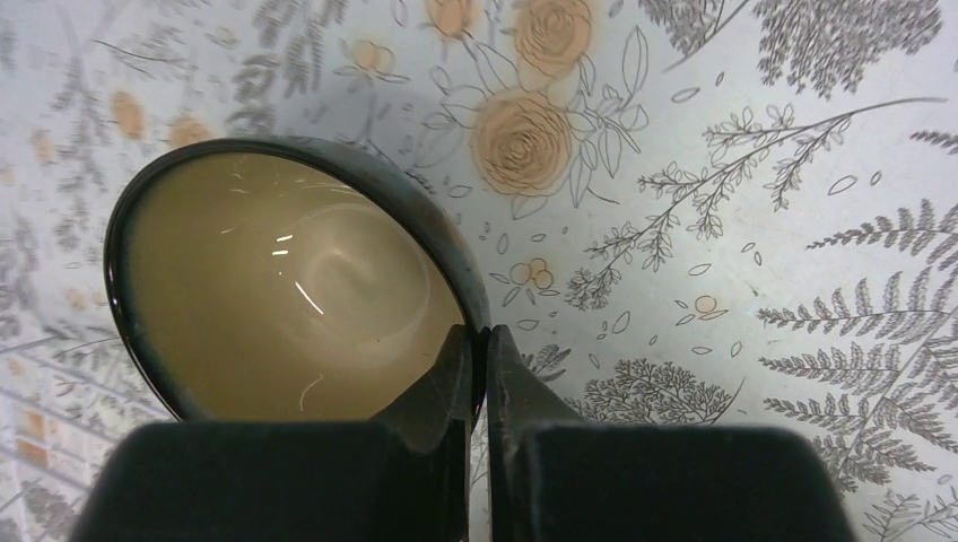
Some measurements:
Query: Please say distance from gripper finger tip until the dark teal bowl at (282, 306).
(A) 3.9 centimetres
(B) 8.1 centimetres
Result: (B)
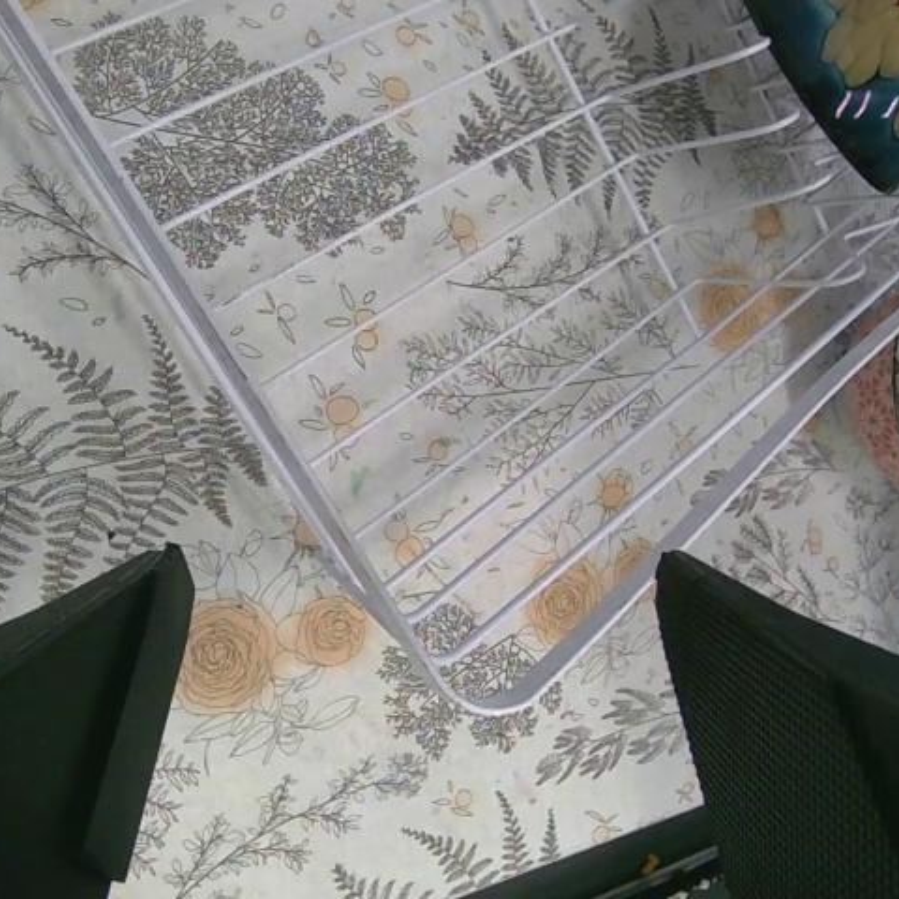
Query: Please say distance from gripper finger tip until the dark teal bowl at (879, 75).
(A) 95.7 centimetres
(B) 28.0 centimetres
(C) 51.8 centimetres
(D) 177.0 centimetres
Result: (B)
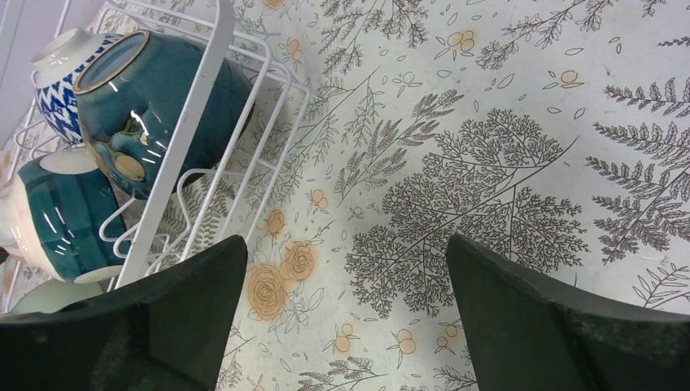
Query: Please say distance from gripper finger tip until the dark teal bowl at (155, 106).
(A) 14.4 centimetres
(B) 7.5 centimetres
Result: (A)
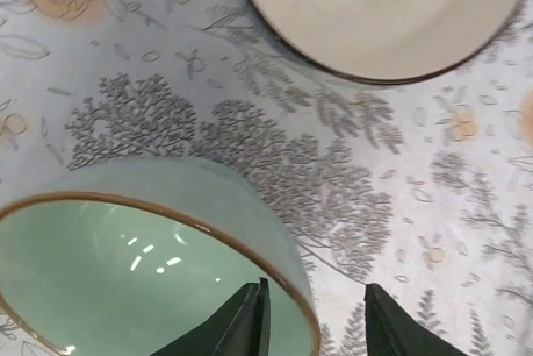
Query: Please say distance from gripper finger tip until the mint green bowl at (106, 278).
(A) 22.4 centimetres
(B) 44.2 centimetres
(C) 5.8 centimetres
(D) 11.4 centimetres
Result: (D)
